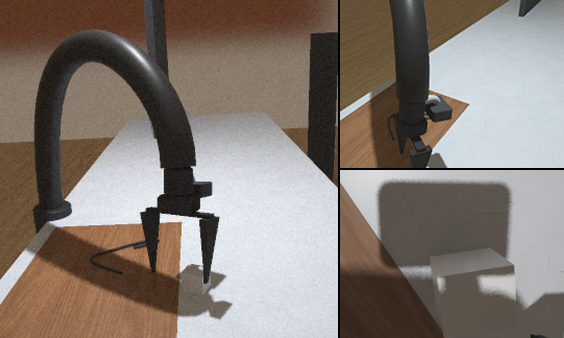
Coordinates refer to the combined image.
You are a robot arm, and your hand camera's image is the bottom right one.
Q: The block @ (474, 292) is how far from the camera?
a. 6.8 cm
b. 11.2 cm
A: b
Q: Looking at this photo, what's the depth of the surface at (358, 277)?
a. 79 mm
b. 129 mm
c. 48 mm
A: b
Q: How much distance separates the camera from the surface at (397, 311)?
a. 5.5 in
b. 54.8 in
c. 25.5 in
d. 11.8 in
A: a
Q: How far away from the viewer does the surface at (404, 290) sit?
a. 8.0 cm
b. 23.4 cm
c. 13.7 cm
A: c
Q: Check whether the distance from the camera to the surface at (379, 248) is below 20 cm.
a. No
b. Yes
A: b
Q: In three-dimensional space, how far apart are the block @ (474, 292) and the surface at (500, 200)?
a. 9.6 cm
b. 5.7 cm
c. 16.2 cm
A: b
